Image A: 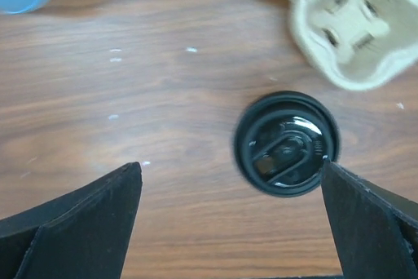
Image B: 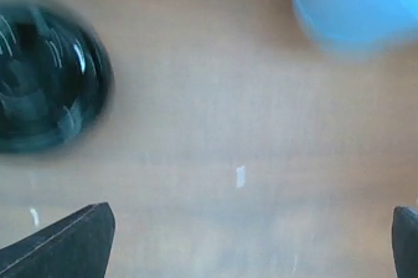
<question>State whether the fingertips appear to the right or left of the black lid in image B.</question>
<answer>right</answer>
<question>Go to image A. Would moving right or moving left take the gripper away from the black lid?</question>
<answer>left</answer>
